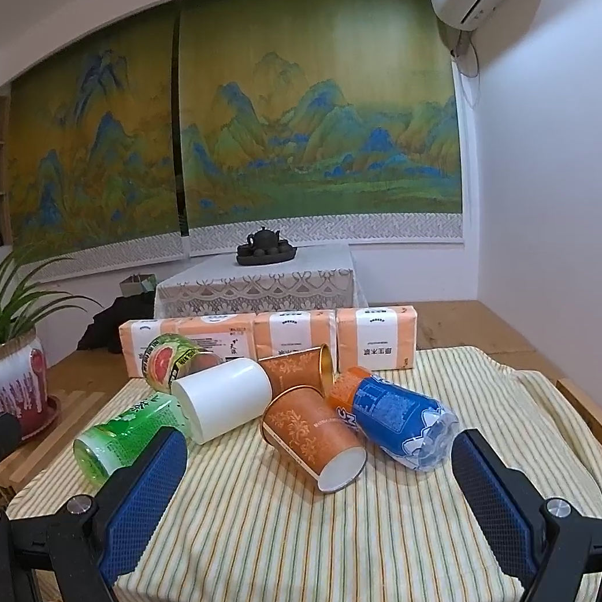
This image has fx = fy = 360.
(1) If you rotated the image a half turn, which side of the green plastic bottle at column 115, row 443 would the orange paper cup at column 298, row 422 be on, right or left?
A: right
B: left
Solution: B
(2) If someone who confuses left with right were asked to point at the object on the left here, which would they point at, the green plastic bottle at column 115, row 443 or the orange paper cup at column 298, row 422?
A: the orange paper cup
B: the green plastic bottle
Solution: A
